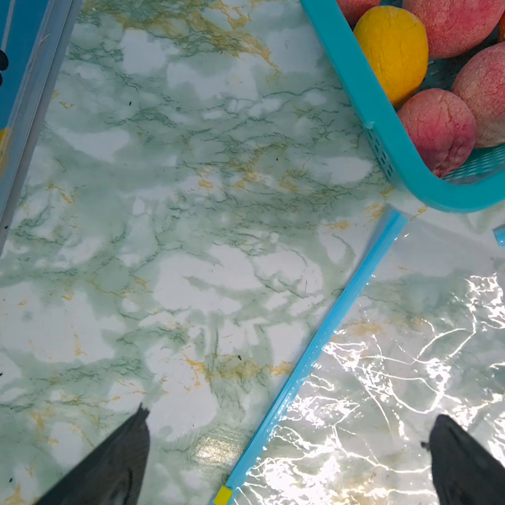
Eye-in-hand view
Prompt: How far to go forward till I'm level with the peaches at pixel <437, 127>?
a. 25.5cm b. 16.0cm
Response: b.

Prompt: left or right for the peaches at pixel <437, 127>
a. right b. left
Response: a.

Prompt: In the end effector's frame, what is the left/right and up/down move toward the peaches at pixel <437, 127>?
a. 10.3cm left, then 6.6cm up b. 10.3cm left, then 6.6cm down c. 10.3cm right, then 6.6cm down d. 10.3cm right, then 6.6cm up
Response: d.

